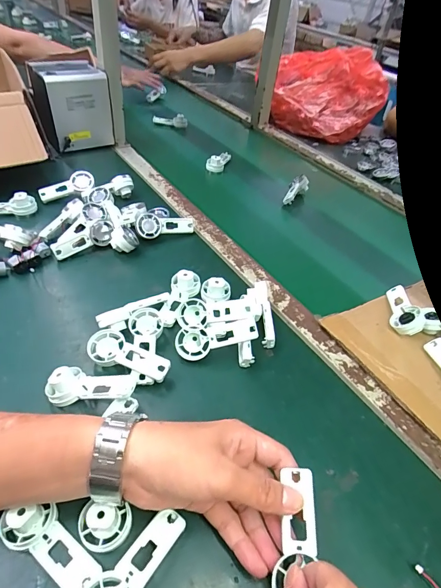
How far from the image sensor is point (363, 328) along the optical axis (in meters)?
0.471

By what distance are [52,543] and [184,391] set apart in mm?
175

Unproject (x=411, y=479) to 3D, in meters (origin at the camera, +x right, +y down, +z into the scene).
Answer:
(0.180, 0.175, 0.340)

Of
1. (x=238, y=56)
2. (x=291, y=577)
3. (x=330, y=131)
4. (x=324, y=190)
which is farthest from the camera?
(x=238, y=56)

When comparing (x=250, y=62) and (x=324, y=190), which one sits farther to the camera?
(x=250, y=62)

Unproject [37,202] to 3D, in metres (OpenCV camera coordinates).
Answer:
(-0.317, -0.157, 0.624)

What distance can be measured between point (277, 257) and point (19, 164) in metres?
0.479

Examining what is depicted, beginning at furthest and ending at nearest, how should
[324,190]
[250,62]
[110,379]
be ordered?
[250,62]
[324,190]
[110,379]

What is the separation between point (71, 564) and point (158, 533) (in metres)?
0.067

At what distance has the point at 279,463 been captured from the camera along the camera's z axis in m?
0.289

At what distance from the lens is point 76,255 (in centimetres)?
53.3

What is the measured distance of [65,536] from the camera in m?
0.288

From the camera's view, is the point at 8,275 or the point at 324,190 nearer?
the point at 8,275

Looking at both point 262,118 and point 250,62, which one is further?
point 250,62

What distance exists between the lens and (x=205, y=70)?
1546 mm

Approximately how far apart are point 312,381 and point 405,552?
0.558ft

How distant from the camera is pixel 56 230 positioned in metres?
0.555

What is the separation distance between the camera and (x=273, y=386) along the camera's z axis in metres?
0.406

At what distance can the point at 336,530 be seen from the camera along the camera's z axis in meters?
0.310

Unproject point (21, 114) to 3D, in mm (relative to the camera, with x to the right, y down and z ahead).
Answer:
(-342, -308, 620)

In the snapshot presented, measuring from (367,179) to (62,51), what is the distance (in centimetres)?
82.9

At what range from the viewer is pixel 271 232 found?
668 millimetres

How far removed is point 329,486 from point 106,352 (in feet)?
0.852
